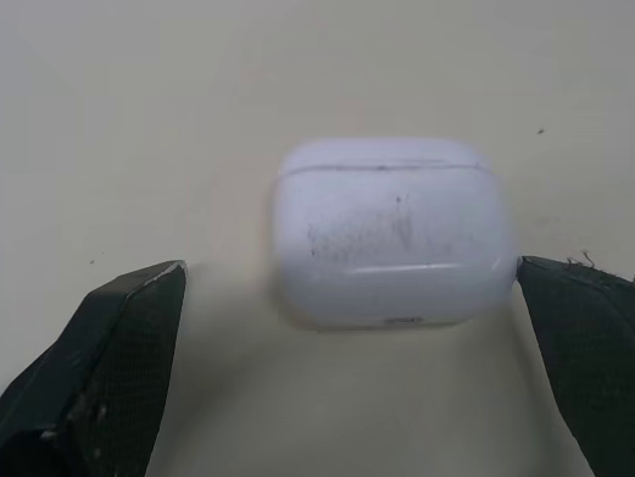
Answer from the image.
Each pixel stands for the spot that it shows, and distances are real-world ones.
Operator: Work out how far the spot at 599,282 is from the spot at 352,293.
Robot: 4.2 centimetres
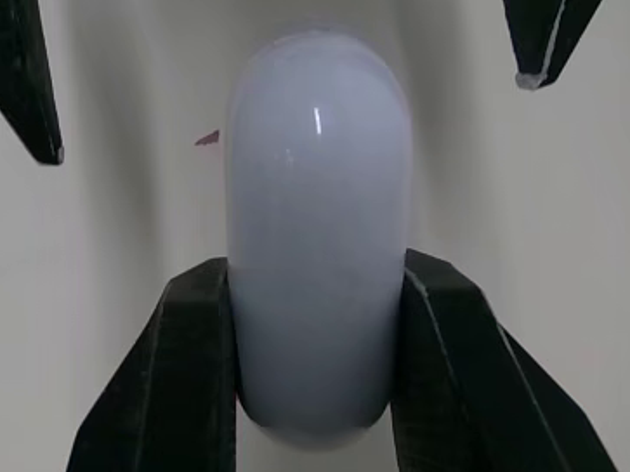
Operator: Work out how far the spot at 445,188 is from the spot at 408,11.
Robot: 5.1 centimetres
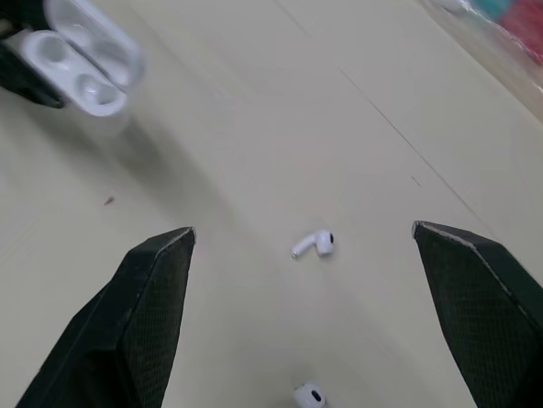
Operator: Work out how far the spot at 250,96 is from the spot at 292,266.
Robot: 14.2 centimetres
